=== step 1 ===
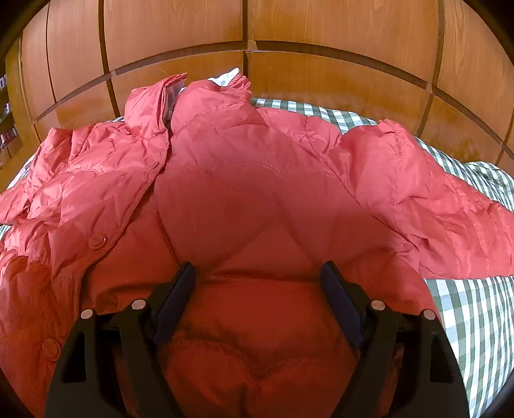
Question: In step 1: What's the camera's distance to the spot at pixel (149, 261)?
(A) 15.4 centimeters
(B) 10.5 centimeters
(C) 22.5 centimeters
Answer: B

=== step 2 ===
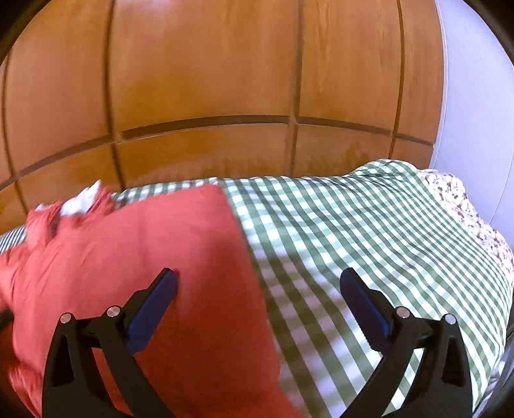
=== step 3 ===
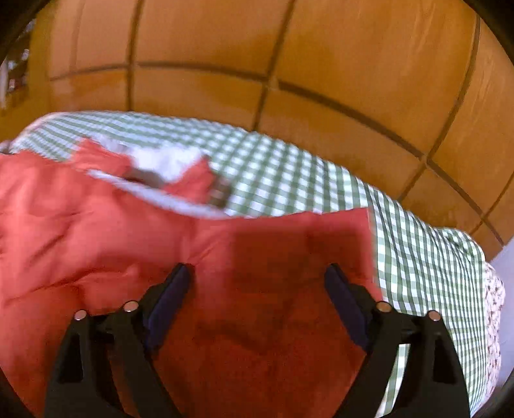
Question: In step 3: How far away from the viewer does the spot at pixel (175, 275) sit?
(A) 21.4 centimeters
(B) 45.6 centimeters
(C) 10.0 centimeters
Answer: C

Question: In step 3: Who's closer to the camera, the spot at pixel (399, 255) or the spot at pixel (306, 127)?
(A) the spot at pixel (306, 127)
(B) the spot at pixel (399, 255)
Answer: B

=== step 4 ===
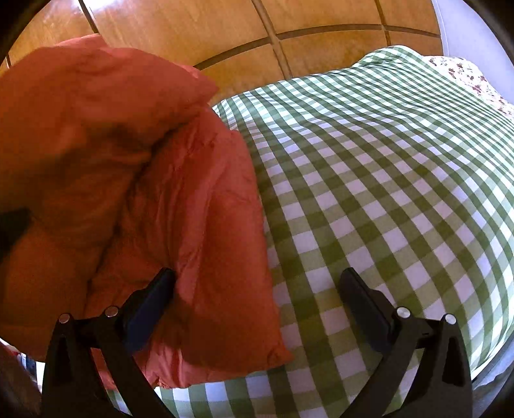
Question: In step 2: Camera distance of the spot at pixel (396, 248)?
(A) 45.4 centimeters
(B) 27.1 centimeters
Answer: B

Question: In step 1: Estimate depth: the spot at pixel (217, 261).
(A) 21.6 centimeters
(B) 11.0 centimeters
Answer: B

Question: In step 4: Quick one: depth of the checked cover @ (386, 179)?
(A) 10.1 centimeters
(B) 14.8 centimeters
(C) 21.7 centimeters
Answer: B

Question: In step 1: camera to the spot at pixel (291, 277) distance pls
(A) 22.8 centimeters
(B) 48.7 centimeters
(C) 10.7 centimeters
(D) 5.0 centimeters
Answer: C

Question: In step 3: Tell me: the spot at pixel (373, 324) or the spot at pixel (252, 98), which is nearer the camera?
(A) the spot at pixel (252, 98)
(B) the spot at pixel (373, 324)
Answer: B

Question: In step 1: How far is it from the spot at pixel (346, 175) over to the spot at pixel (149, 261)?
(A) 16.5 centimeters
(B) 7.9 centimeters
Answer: A

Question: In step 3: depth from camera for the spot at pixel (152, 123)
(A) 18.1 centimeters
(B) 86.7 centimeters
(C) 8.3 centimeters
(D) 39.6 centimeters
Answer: D

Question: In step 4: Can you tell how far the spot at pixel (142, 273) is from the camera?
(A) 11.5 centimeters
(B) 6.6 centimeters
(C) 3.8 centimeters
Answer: A

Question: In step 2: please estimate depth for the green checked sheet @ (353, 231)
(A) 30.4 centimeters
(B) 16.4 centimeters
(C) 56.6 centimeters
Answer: A

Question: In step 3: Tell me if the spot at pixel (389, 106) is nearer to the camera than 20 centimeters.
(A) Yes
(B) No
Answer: B

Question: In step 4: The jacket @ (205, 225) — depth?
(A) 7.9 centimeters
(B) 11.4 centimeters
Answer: B

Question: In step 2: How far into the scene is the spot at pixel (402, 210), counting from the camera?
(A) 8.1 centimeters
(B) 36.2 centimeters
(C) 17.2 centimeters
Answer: B

